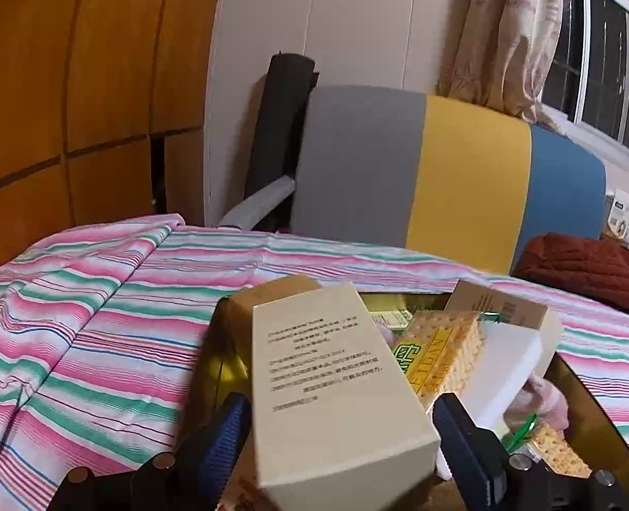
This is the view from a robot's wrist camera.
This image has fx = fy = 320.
* **the cream carton at [332, 404] distance to camera:** 8.7 cm
* **camera-to-surface at [325, 152] distance:** 97.1 cm
* **larger camera distance the surface at [569, 173] or the surface at [278, 463]:** the surface at [569, 173]
* **shallower of the surface at [529, 348] and the surface at [380, 219]:** the surface at [529, 348]
* **the surface at [137, 118] depth from viewpoint:** 82.4 cm
* **measured distance the surface at [569, 173] to the cream carton at [332, 404]:** 118.5 cm
* **the surface at [423, 115] depth from viewpoint:** 89.9 cm
